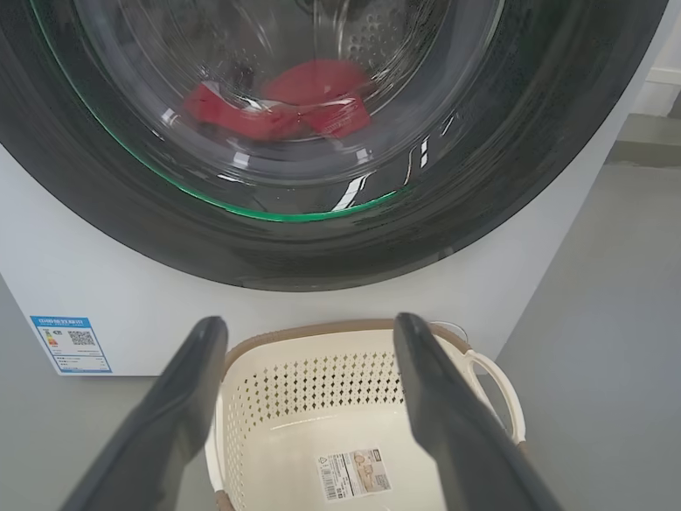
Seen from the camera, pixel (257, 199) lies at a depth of 381 mm.
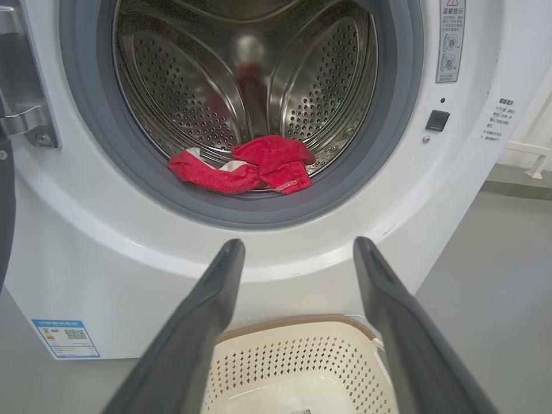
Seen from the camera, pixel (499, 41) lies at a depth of 255 mm.
